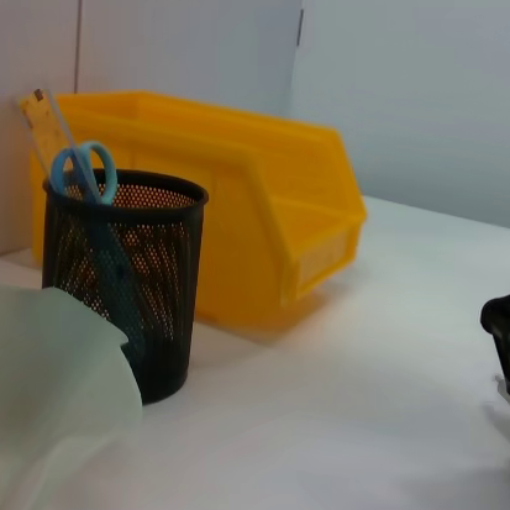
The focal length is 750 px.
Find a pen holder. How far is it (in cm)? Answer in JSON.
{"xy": [125, 256], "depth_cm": 35.7}
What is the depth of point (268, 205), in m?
0.445
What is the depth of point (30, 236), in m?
0.579
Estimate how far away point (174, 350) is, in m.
0.389
